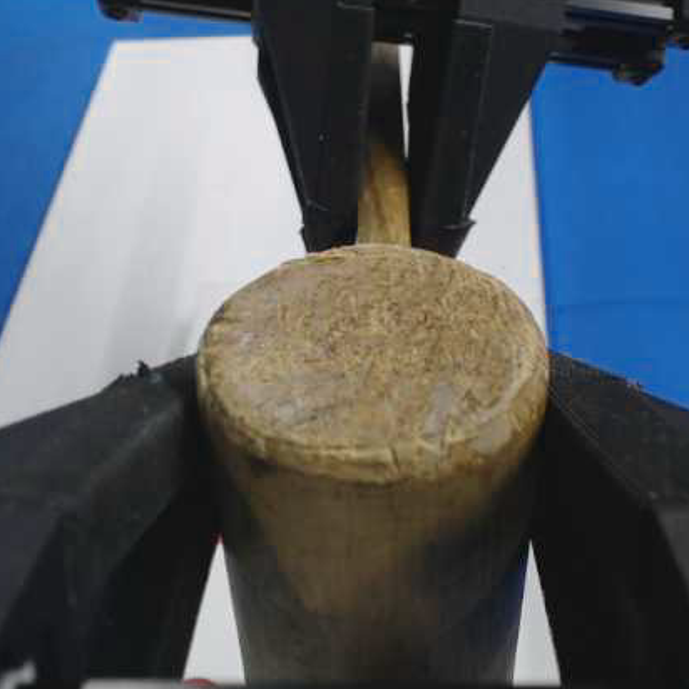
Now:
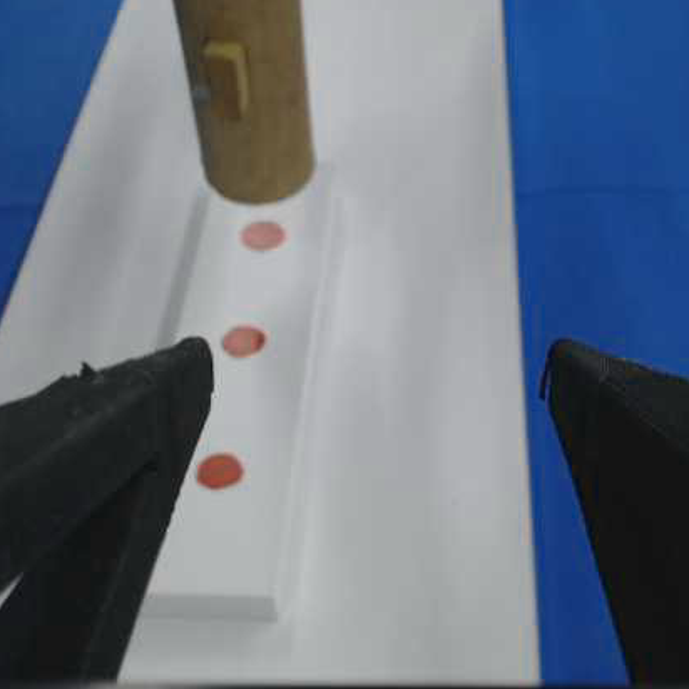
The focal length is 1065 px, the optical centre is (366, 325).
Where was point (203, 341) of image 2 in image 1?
moved
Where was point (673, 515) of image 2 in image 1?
on the gripper
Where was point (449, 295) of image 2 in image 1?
hidden
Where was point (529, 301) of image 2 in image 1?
hidden
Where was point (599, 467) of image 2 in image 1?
on the gripper
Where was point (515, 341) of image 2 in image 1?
hidden
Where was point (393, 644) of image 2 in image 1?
out of view
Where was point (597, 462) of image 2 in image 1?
on the gripper
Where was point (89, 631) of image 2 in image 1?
on the gripper
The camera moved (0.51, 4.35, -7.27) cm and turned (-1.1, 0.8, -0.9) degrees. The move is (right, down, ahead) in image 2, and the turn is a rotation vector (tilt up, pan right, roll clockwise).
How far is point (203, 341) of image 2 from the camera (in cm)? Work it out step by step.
Same point in image 1: it moved, so can't triangulate
Depth ≈ 16.1 cm
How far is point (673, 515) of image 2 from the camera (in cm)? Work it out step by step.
Same point in image 1: it moves with the camera, so can't triangulate
Depth ≈ 11.2 cm
